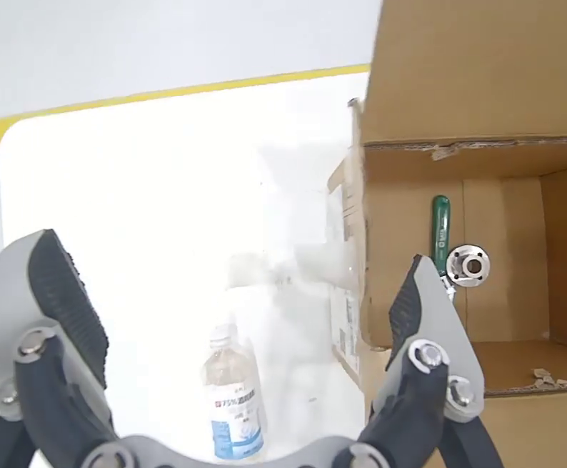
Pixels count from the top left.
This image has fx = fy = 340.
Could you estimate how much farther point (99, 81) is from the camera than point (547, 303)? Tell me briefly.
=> Around 58.9 centimetres deeper.
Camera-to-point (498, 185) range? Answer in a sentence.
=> Point (498, 185) sits about 48.8 centimetres away.
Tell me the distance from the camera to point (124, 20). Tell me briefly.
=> Close to 108.5 centimetres.
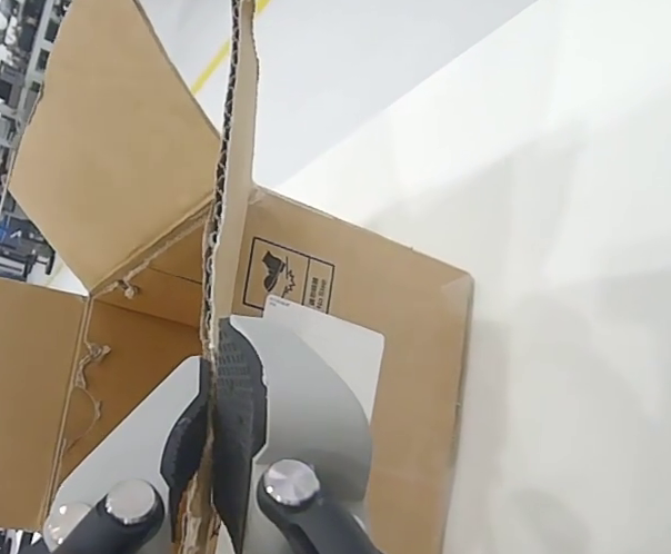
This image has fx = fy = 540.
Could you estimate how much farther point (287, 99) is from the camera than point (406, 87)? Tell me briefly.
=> Around 50.9 centimetres deeper.
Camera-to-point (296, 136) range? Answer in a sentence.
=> Point (296, 136) sits about 187.4 centimetres away.
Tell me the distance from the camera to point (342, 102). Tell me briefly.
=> Close to 171.6 centimetres.
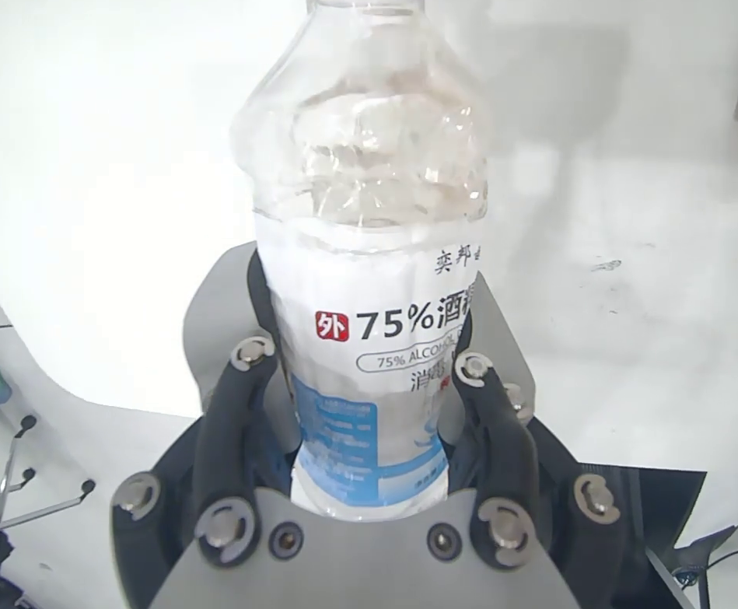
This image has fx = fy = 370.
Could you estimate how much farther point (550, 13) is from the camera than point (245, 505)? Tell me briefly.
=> Around 6.2 centimetres deeper.
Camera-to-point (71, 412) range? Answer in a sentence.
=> Point (71, 412) sits about 154.7 centimetres away.
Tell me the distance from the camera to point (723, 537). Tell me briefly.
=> Close to 68.8 centimetres.
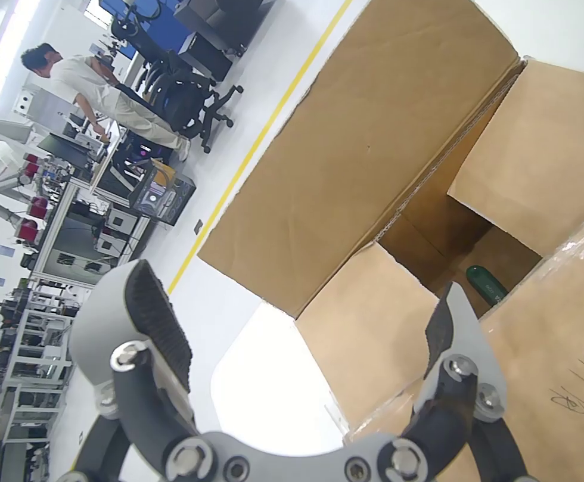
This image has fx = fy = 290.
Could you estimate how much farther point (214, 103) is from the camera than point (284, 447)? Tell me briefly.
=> Around 232.1 centimetres deeper.
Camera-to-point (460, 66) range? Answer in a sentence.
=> Point (460, 66) sits about 22.9 centimetres away.
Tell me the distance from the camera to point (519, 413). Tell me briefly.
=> Close to 14.6 centimetres.
